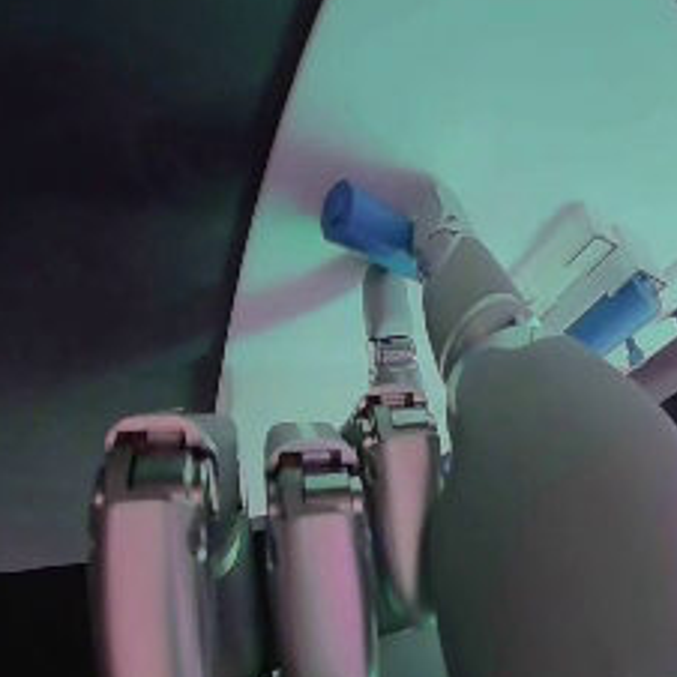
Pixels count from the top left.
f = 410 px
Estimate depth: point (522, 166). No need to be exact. ~5 inches
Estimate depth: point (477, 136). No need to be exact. ~4 inches
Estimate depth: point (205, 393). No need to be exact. ~7 inches
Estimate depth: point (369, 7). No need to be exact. ~3 inches
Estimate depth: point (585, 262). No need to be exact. ~5 inches
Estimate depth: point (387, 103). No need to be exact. ~4 inches
